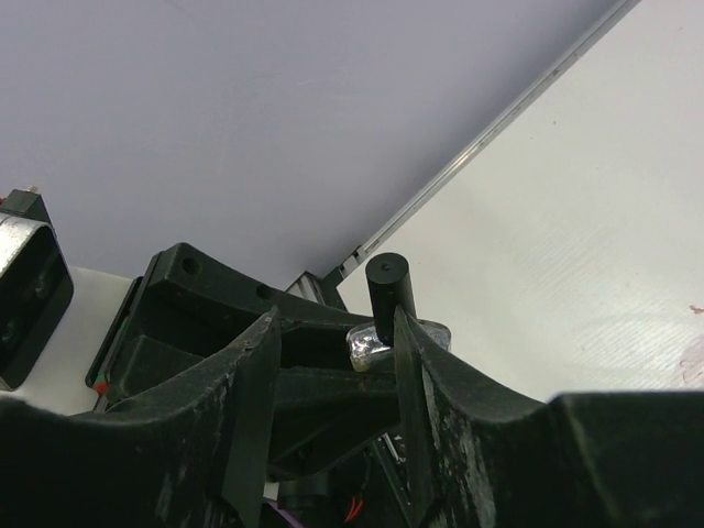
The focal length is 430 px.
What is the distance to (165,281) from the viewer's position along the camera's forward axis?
6.43 inches

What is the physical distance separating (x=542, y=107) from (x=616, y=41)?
0.10 meters

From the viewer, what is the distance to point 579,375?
38.3 centimetres

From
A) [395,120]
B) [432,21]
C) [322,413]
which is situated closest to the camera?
[322,413]

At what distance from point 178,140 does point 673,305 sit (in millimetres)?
499

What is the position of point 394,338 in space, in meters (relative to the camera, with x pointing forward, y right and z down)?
(0.154, 0.014, 0.026)

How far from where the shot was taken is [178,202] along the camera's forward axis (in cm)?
51.1

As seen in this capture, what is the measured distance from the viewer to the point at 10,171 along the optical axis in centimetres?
41.8

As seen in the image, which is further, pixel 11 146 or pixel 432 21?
pixel 432 21

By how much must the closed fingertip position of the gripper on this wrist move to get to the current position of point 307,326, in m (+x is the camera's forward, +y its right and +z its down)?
(0.028, -0.013, 0.005)

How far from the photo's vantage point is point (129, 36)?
0.38 metres

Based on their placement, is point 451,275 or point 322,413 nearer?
point 322,413

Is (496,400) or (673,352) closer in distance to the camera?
(496,400)

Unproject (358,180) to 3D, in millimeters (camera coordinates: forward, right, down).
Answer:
(587, 4, -116)

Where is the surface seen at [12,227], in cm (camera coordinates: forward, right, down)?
(12.4, -9.9, -1.1)

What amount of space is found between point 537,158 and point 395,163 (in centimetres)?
18.2

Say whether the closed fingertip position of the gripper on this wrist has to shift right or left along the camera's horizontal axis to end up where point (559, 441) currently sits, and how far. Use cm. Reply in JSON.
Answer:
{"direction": "right", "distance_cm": 2.3}

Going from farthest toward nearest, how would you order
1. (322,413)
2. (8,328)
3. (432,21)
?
(432,21)
(322,413)
(8,328)

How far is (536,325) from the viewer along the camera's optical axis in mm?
424

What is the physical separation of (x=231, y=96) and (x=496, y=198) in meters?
0.32

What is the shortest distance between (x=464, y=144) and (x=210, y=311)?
521 mm

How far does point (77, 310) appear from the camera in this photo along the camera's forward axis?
15.8cm

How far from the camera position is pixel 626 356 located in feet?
1.20

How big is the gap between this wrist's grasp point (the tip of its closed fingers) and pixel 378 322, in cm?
1.6

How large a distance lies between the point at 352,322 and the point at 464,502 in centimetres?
11.9

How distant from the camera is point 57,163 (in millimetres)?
430

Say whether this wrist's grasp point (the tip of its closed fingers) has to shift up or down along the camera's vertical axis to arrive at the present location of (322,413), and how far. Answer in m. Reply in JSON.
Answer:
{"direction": "down", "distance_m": 0.035}
